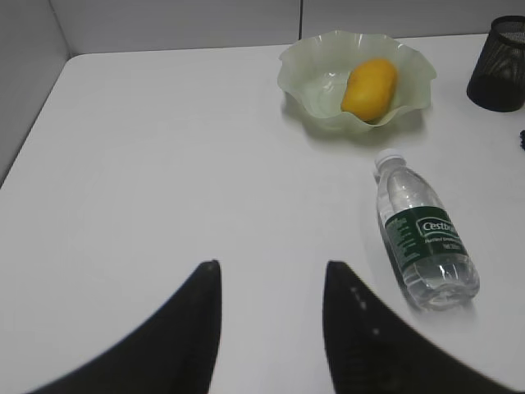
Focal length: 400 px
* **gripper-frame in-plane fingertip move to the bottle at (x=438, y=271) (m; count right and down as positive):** 0.143, 0.115
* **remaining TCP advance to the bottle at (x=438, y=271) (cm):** 19.1
